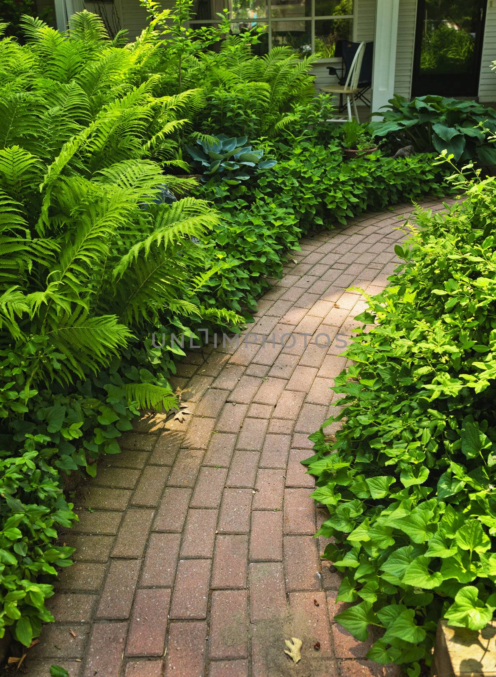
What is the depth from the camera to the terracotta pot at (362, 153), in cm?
669.5
